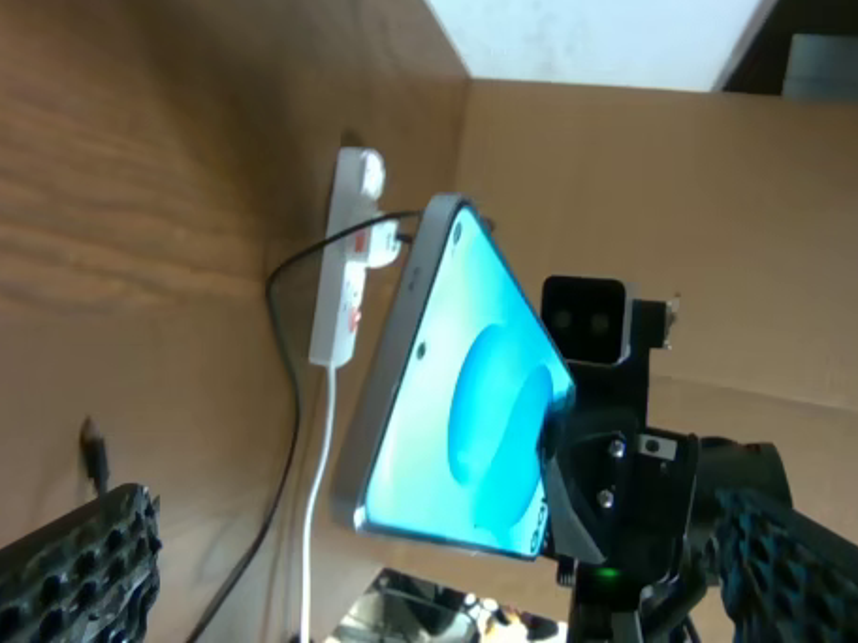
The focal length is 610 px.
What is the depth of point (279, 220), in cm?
48.7
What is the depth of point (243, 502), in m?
0.508
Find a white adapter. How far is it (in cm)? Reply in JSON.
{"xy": [369, 249], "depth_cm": 54.8}
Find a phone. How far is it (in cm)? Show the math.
Pixel: (437, 476)
Edge pixels: (433, 540), (494, 243)
Size in the image = sqrt((494 - 433)^2 + (540 - 243)^2) = 303 px
Physical size ≈ 6.7 cm
Depth = focal length * physical size / size in the image = 610 * 6.7 / 303 = 13.5 cm
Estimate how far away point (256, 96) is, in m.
0.426
